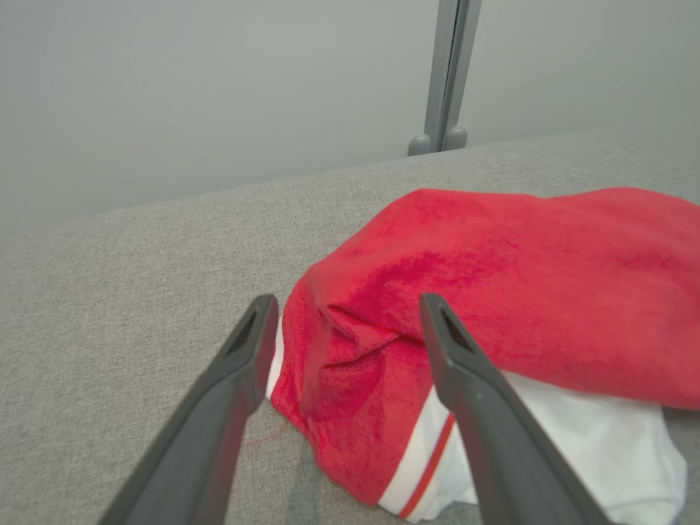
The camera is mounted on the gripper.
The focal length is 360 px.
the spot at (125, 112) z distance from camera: 47.8 cm
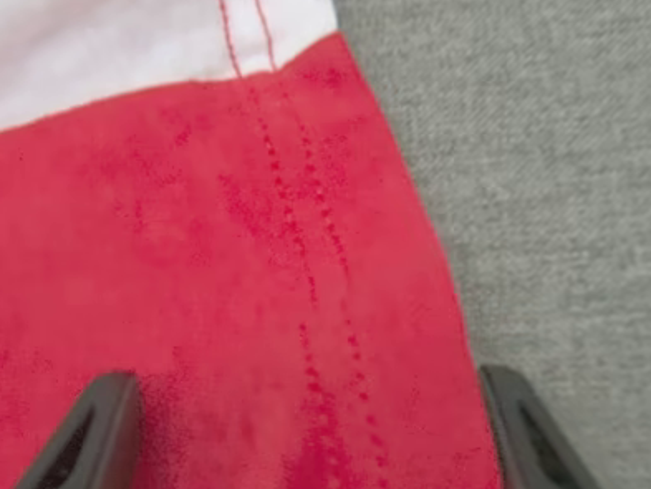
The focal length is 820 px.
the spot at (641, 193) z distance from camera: 10.6 cm
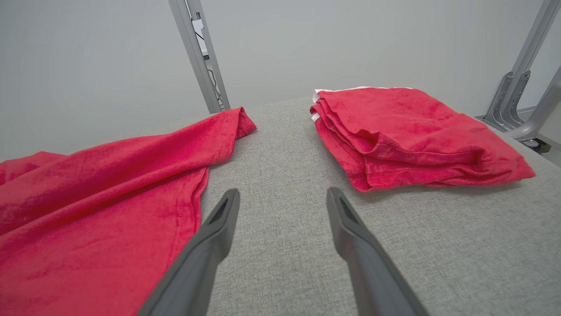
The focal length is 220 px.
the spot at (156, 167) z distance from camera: 22.7 cm
